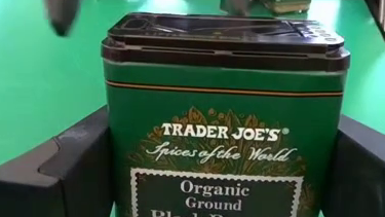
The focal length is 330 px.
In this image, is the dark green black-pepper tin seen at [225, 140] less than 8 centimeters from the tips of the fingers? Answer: Yes.
